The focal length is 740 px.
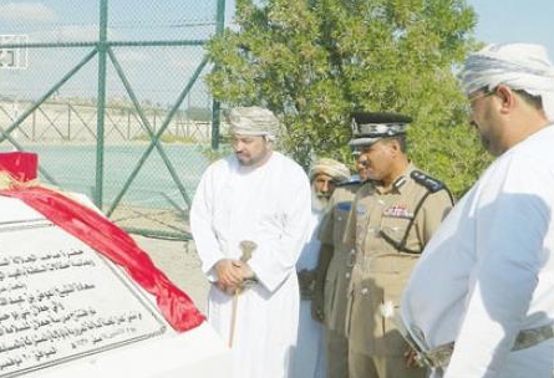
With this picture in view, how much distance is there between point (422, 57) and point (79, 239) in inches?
163

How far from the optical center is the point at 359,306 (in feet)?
11.6

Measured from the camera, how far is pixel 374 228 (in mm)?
3633

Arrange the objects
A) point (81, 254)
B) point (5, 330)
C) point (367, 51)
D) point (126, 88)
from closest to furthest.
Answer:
1. point (5, 330)
2. point (81, 254)
3. point (367, 51)
4. point (126, 88)

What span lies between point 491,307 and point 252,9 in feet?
19.2

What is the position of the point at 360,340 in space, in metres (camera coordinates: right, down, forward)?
(0.39, 0.71, 3.50)

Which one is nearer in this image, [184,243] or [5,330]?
[5,330]

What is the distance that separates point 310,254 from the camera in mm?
4686

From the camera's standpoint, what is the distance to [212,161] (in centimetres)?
794

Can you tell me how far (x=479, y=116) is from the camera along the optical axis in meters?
2.46

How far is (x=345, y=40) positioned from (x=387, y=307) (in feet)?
13.2

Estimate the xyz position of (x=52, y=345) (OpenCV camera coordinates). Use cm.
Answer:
(-93, 65, 301)

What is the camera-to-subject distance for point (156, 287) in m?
3.63

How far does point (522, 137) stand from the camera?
239cm

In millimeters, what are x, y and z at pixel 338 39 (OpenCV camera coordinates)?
(556, -1384, 6945)

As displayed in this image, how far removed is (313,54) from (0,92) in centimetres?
488

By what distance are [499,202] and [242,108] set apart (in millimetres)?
2180

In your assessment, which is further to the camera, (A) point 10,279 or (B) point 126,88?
(B) point 126,88

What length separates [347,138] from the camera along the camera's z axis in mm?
7036

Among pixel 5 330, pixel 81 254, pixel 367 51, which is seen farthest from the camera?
pixel 367 51

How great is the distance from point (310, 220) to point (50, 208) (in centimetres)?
165

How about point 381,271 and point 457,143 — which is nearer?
point 381,271

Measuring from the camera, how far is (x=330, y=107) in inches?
274
